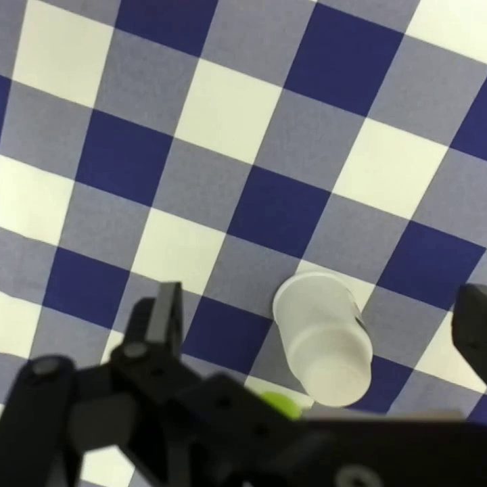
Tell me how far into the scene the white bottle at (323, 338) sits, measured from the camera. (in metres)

0.225

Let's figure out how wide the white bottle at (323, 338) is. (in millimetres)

39

